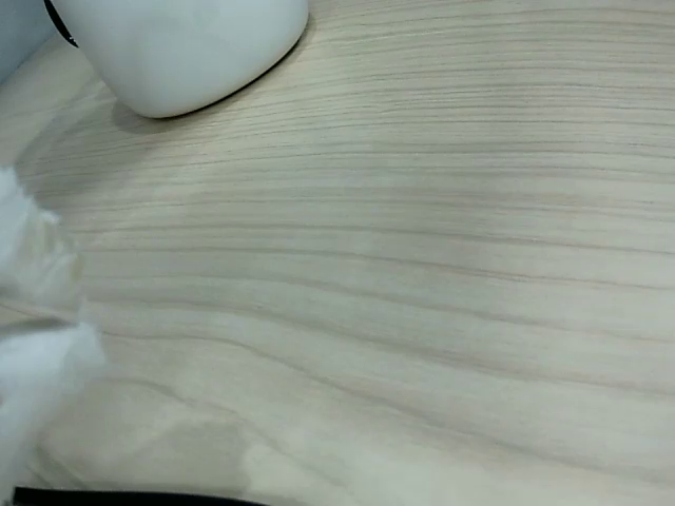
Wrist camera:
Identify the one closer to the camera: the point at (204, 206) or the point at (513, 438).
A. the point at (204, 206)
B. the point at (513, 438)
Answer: B
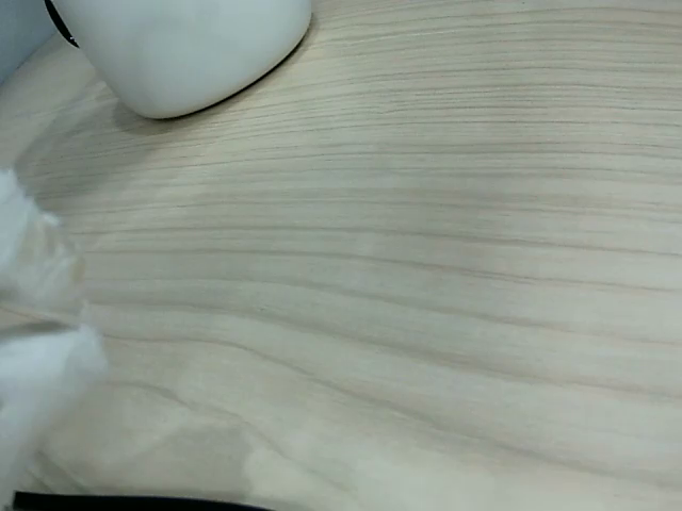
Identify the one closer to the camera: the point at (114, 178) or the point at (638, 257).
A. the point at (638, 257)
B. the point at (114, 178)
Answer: A
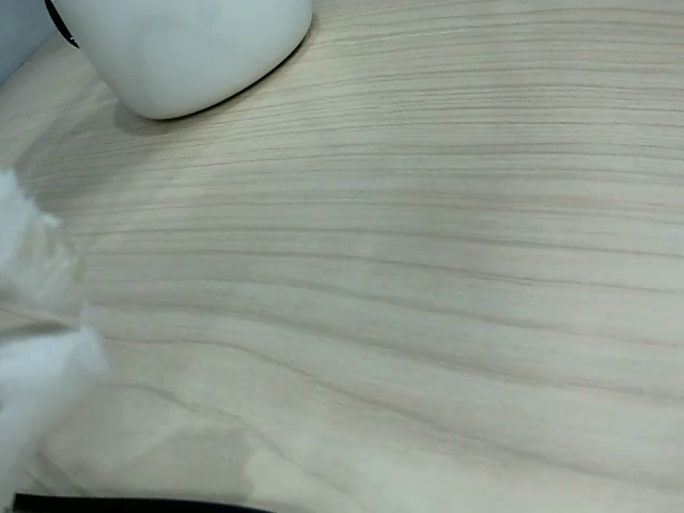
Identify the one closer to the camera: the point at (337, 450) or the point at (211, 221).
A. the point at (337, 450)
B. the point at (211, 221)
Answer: A
